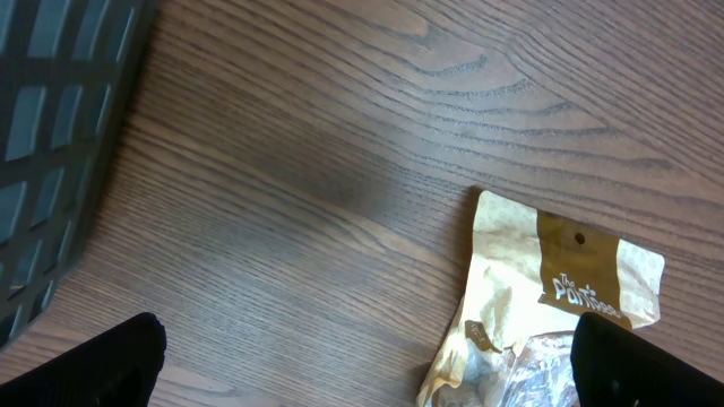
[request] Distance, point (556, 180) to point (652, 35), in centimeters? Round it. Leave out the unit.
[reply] 10
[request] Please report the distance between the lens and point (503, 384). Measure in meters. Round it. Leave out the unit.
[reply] 0.25
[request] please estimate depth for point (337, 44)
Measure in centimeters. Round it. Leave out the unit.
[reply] 21
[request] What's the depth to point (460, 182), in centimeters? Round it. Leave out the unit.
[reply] 24
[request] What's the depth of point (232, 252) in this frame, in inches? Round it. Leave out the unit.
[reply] 10
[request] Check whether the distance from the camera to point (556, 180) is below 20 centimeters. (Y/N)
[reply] N
